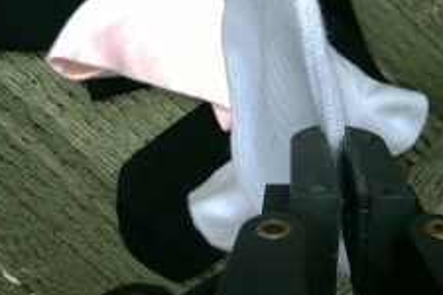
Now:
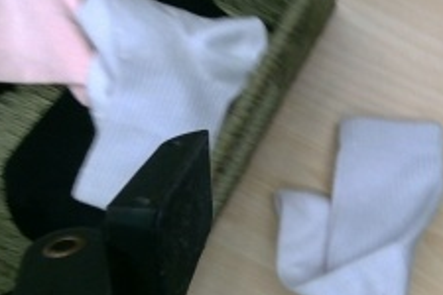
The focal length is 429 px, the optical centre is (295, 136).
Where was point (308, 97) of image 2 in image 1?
hidden
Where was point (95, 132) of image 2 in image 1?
[228, 160]
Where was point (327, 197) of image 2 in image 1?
hidden
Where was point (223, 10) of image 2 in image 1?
[382, 72]
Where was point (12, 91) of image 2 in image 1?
[147, 90]
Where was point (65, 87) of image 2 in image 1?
[208, 104]
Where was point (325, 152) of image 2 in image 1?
hidden
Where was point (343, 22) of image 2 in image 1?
out of view
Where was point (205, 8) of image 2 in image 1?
[368, 66]
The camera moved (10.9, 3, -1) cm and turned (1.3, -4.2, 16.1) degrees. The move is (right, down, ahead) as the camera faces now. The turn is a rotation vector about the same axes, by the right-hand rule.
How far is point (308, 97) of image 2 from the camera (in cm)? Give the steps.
Match in image 1: hidden, so can't triangulate
Depth by eye ≈ 28.6 cm
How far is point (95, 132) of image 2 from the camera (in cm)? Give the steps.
Match in image 1: (228, 160)
Lens distortion: small
Corrected for the turn = (228, 160) rotated by (-1.3, 4.2, -16.1) degrees = (270, 183)
Parallax in x = 270 − 95 = 175 px
Pixels from centre = 270 − 295 = -25 px
Depth = (focal length × move right − pixels from centre × move ahead) / parallax = (429 × 10.9 − (-25) × (-1)) / 175 = (4676.1 − 25) / 175 = 4651.1 / 175 = 26.6 cm
